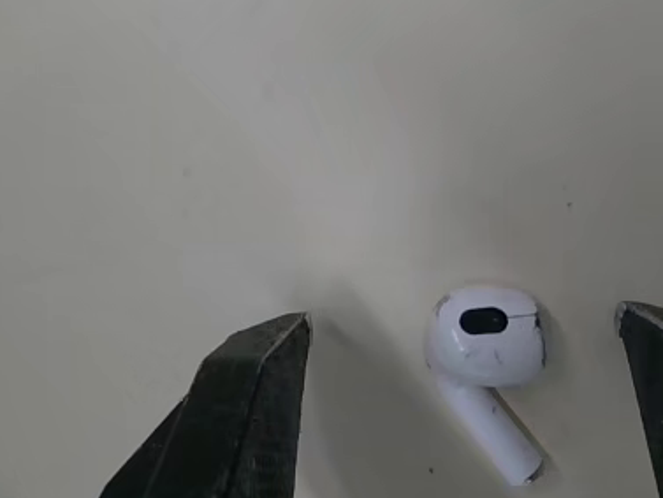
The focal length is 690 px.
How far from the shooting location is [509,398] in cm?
10.2

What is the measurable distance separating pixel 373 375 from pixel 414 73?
0.151ft

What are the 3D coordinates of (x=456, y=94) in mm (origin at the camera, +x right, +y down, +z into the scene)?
(18, -23, 100)

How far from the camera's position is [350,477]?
0.11 meters

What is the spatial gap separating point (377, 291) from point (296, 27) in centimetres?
4.1

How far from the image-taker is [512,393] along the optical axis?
102 mm

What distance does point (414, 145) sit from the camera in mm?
102

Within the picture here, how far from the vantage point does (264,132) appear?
0.350 ft

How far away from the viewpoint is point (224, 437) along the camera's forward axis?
7.0cm

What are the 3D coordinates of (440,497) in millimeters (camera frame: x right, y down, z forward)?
(17, 39, 105)

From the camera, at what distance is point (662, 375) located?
83mm

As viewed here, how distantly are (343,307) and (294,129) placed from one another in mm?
28

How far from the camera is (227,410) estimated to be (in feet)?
0.25

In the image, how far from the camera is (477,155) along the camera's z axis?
3.94 inches

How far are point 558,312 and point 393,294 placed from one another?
2.5 cm

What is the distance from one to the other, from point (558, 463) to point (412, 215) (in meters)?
0.04

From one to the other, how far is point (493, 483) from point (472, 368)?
0.065ft

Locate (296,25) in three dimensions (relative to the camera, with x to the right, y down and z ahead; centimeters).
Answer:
(-0.5, -3.3, 10.4)
